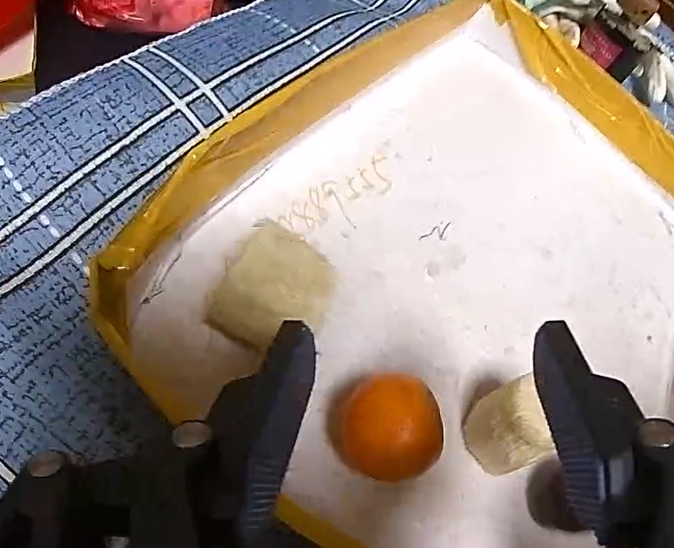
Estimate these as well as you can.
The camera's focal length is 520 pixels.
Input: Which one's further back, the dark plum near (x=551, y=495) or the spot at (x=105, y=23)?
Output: the spot at (x=105, y=23)
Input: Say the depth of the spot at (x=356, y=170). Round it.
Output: about 0.23 meters
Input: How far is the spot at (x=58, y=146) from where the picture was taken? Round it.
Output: about 0.16 meters
